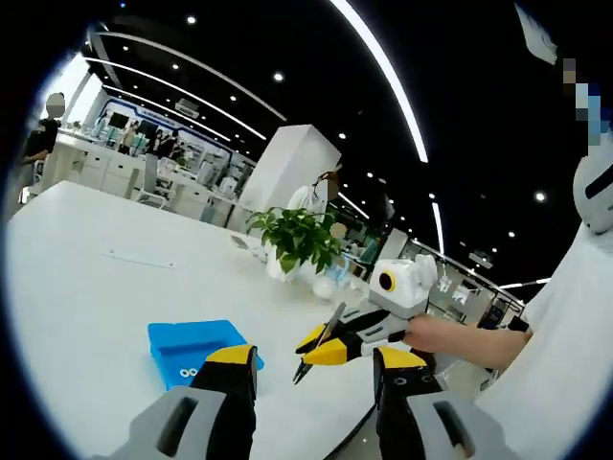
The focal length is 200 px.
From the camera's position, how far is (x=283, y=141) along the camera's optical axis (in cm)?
325.7

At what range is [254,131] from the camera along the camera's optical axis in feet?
13.46

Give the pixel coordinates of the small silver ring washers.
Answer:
[186, 373]

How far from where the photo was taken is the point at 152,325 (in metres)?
0.21

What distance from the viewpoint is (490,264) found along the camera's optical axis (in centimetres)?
394.4

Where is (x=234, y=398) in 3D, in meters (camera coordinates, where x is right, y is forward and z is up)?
(-0.032, 0.057, -0.056)

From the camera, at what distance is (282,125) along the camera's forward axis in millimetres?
3634

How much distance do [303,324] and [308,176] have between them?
3.15m

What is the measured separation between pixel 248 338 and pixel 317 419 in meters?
0.23

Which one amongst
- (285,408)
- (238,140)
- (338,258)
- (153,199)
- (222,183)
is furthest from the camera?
(238,140)

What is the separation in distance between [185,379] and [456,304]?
5813 millimetres

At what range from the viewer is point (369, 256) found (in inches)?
78.78

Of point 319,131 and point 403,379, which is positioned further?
point 319,131

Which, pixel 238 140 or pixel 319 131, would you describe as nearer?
pixel 319 131

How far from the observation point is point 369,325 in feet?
0.84

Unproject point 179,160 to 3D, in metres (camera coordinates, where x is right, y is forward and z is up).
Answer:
(-3.299, 3.625, 2.137)

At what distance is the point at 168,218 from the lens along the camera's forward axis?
0.77 metres

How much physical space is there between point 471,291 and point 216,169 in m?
6.40
